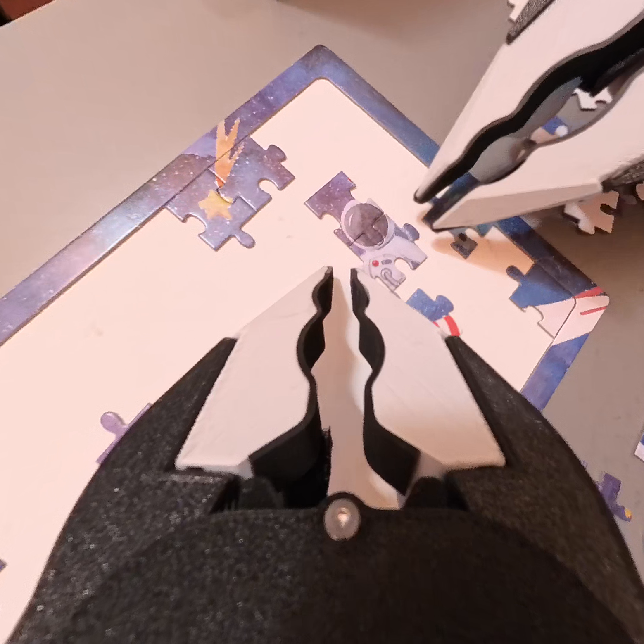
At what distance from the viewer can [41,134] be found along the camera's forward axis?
15.7 cm

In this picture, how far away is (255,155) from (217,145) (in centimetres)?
1.9

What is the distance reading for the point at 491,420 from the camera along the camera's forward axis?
70mm

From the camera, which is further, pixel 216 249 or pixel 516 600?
pixel 216 249

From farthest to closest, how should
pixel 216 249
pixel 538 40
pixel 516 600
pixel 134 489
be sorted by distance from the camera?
pixel 216 249 > pixel 538 40 > pixel 134 489 > pixel 516 600

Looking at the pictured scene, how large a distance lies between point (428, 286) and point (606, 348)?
4.10 inches

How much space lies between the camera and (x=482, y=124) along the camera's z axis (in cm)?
12.2

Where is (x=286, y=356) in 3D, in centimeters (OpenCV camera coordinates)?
(-0.9, 0.9, 8.9)

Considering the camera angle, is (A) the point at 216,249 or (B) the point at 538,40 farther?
(A) the point at 216,249

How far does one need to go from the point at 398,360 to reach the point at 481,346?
9.7cm

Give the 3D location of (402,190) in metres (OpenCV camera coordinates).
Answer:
(0.044, -0.071, 0.170)

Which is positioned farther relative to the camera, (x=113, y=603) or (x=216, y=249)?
(x=216, y=249)

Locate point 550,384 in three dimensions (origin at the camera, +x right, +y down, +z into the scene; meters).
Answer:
(0.117, 0.031, 0.163)

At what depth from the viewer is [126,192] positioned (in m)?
0.157

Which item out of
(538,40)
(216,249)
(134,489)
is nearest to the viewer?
(134,489)

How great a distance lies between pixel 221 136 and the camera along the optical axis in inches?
6.49

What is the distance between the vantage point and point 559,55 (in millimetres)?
104

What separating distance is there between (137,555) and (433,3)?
0.283 meters

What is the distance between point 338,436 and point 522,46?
169mm

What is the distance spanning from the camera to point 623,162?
99 millimetres

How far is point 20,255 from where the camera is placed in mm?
150

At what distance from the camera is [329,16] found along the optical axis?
0.591 ft

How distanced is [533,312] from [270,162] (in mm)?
157
